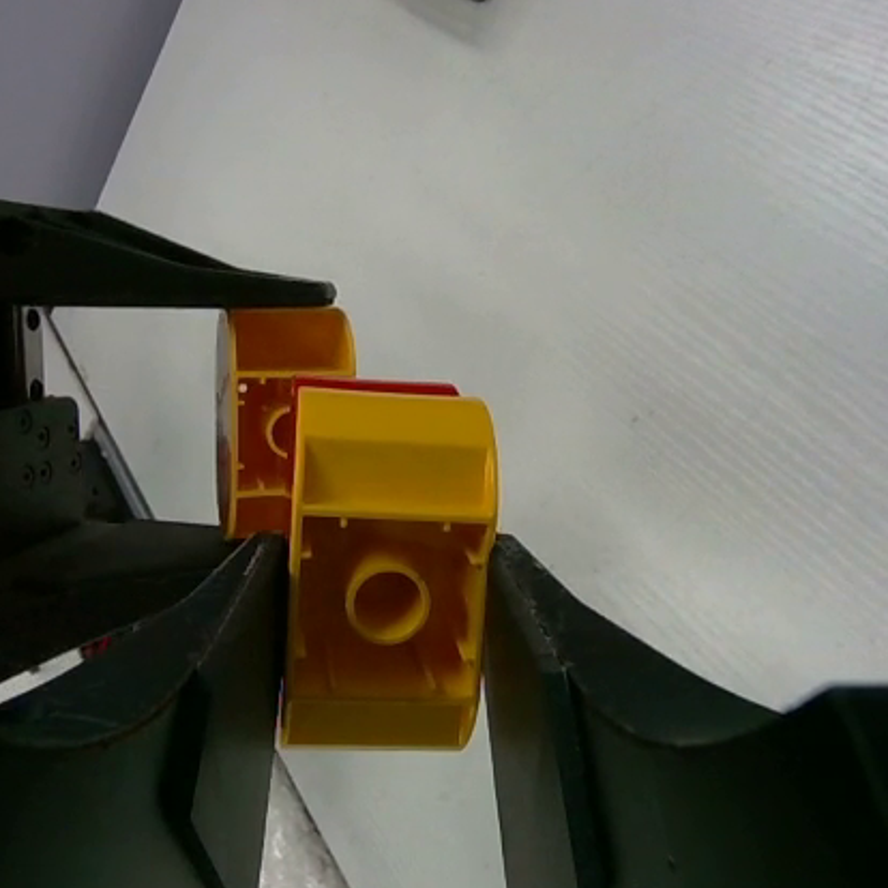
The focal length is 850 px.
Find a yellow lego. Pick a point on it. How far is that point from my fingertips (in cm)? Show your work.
Where the fingertips would meet: at (383, 550), depth ~ 14.9 cm
Yellow lego: at (393, 494), depth ~ 13.0 cm
Ahead = object depth - fingertip depth = 13.0 - 14.9 = -1.9 cm
Right of the fingertips ~ 0.2 cm
Down from the fingertips ~ -1.1 cm
Straight-line distance = sqrt(ahead**2 + right**2 + down**2) = sqrt((-1.9)**2 + 0.2**2 + (-1.1)**2) = 2.2 cm
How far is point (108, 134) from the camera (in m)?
0.69
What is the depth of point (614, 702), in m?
0.07
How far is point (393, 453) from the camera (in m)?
0.13
